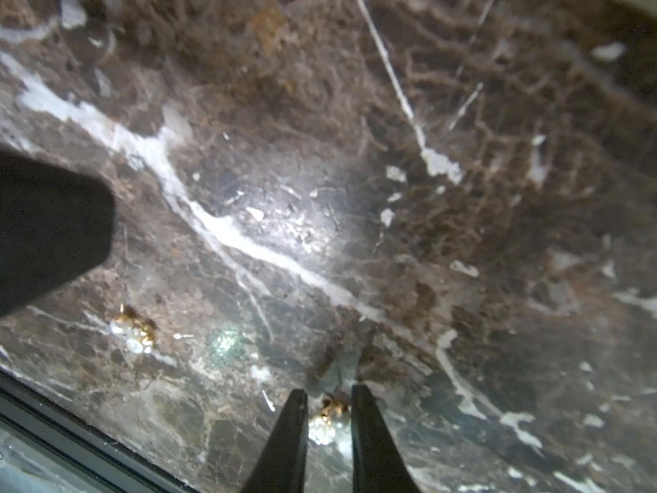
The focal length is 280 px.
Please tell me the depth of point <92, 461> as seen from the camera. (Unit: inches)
6.8 in.
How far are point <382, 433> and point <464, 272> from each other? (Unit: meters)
0.045 m.
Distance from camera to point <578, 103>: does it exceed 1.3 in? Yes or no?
Yes.
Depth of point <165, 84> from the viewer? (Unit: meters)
0.076 m.
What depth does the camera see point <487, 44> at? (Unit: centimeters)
5.6 cm.
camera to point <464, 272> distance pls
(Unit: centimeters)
7.3 cm.
